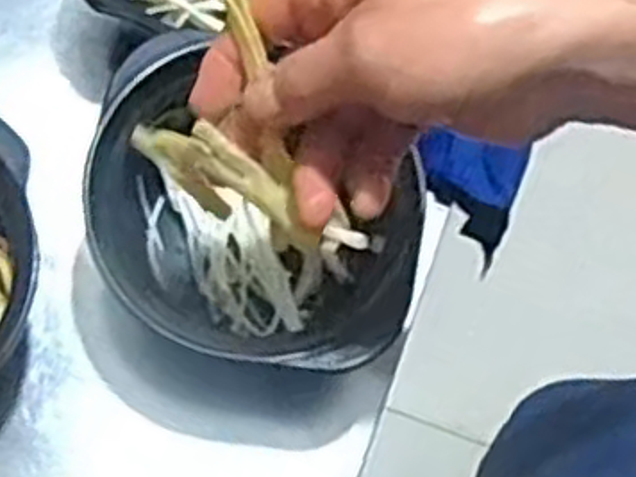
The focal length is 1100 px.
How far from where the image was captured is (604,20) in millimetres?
384

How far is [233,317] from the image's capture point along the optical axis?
1.961 feet

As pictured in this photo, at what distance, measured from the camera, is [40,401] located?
0.595m

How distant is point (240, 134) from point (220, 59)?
31 millimetres

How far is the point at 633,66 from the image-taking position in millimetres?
394

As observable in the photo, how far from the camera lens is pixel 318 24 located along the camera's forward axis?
424 millimetres

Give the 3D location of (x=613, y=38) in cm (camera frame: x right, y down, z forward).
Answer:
(9.6, -6.6, 38.5)

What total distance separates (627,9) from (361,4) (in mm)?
88

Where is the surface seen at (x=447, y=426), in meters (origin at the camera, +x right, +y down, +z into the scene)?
(0.158, 0.234, 1.398)

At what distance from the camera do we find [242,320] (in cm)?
59.9

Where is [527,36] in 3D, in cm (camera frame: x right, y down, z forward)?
(6.9, -6.7, 38.6)

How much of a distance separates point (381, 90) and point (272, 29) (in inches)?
2.43

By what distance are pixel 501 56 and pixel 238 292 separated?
0.253 m

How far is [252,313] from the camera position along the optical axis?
1.973 feet

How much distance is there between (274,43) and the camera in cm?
44.4

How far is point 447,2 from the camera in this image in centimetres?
39.7
